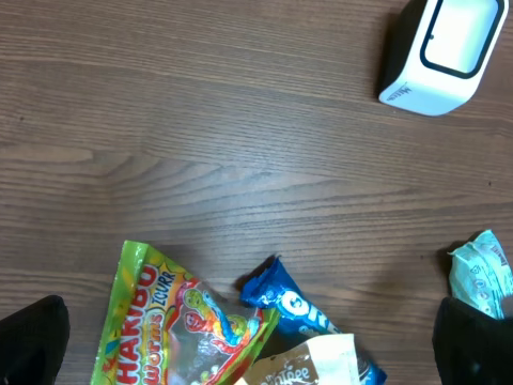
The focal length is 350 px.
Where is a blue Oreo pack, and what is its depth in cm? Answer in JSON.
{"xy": [271, 290], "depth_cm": 34.9}
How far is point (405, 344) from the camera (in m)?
0.41
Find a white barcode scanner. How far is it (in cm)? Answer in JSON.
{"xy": [445, 33], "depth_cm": 34.9}
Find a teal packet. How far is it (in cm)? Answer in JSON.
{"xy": [481, 276], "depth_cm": 38.5}
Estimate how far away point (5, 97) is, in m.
0.34
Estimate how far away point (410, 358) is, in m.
0.41
